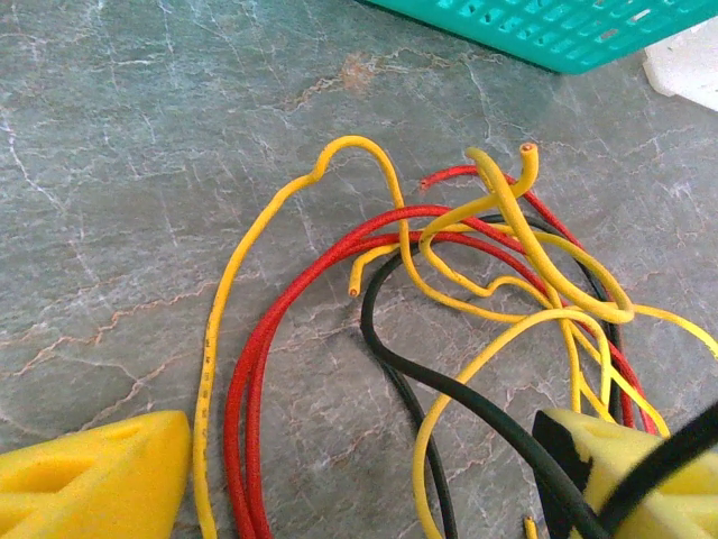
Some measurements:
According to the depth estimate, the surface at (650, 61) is 26.9 cm from the camera.
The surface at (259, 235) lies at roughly 12.2 cm from the camera.
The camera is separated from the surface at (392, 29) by 17.6 cm.
